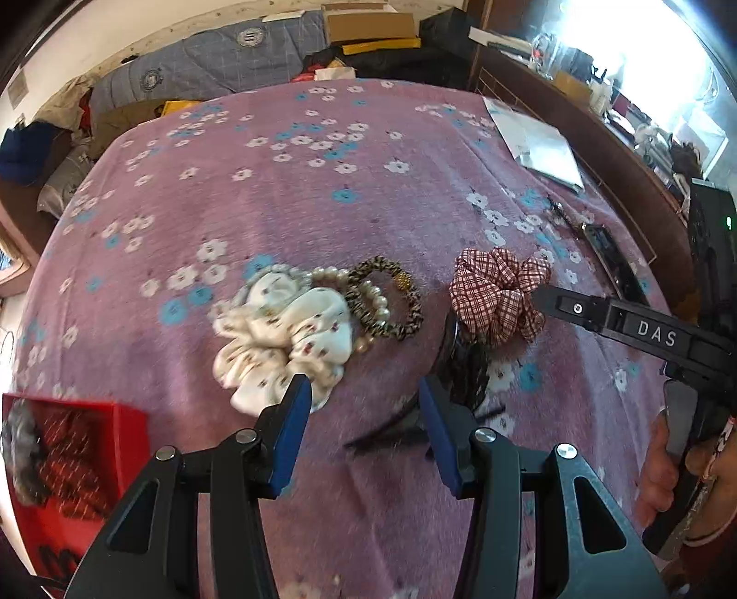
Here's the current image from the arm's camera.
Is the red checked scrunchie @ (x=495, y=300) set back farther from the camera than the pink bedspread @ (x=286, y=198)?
no
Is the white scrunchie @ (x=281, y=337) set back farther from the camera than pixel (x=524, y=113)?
no
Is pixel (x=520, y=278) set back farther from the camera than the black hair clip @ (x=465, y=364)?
yes
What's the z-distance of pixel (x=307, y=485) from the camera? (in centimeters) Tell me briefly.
From where the picture was taken, pixel (x=307, y=485) is about 14 cm away.
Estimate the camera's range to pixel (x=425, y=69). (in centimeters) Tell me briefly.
From the viewpoint of this photo, pixel (x=425, y=69) is 83 cm away.
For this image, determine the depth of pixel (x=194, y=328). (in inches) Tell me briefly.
Pixel (x=194, y=328) lies at roughly 7 in from the camera.
